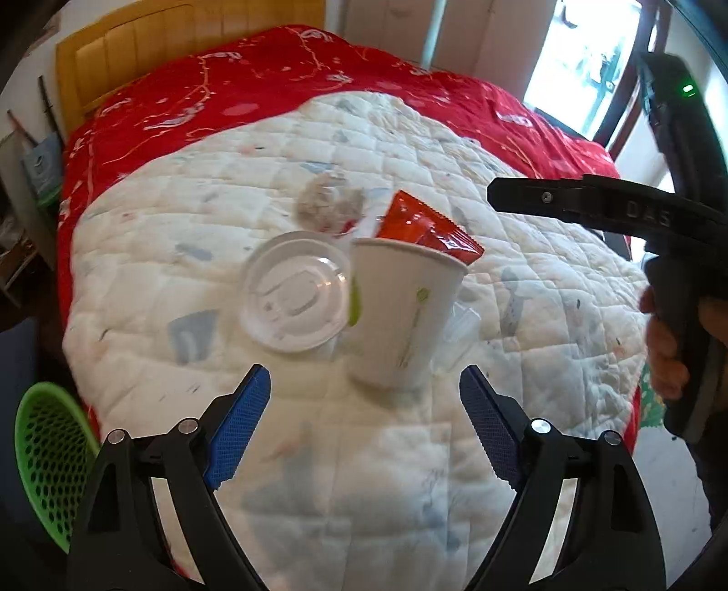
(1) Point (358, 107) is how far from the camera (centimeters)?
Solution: Close to 52 cm.
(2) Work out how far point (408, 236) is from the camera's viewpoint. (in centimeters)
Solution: The camera is 19 cm from point (408, 236).
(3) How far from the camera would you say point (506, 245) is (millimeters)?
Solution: About 311 mm from the camera.
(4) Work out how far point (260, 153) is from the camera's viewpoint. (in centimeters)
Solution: Roughly 36 cm from the viewpoint.
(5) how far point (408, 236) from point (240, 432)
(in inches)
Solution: Estimated: 6 in.
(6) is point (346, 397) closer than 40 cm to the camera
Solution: yes
